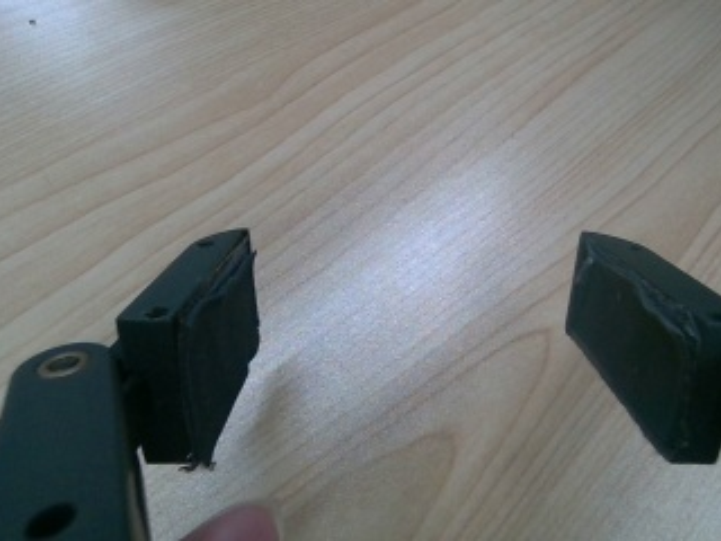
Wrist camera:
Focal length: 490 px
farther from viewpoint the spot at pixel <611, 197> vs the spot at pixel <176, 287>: spot at pixel <611, 197>
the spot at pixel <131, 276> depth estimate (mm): 138
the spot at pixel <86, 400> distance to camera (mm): 64
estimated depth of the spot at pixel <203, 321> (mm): 79
